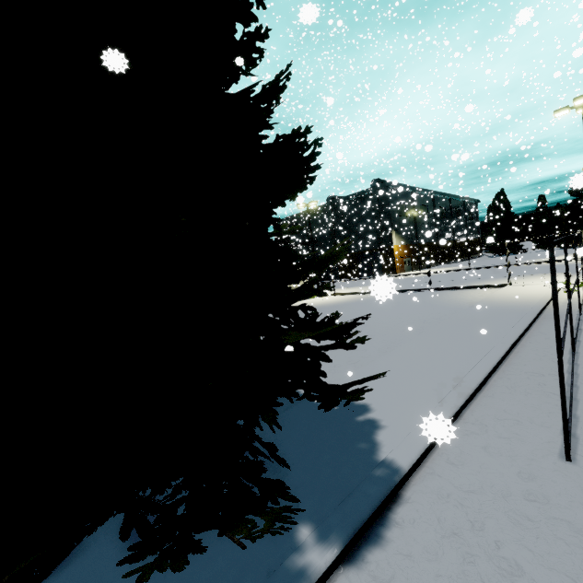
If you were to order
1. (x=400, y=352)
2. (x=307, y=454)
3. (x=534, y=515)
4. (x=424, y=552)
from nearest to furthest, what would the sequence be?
1. (x=424, y=552)
2. (x=534, y=515)
3. (x=307, y=454)
4. (x=400, y=352)

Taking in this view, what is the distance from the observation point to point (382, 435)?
5.00 m

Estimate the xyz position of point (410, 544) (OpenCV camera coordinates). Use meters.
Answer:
(1.30, 2.75, 3.19)

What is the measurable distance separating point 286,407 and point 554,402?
5.28 meters

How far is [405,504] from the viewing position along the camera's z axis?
3711mm

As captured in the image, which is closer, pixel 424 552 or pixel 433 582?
pixel 433 582

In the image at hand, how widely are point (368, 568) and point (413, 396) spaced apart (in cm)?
373

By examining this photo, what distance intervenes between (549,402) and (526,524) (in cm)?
327

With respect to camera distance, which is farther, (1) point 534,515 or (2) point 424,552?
(1) point 534,515

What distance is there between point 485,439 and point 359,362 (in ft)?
15.3

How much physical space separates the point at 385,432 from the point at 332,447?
98 centimetres

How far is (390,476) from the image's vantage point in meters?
3.97

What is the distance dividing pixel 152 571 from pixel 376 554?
2.33 m

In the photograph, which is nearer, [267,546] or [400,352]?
[267,546]

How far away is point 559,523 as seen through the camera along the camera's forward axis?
10.4 feet

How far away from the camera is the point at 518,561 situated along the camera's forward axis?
9.35 feet

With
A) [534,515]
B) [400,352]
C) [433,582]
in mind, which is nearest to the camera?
[433,582]

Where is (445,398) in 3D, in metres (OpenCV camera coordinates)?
(3.09, 2.13, 5.88)

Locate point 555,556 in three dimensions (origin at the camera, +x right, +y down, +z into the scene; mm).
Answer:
(2580, 2582, 2852)

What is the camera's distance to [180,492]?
11.6ft

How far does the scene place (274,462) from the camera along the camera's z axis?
4.67 metres

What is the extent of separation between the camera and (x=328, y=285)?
6.28 m

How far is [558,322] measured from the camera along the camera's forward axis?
3885 mm
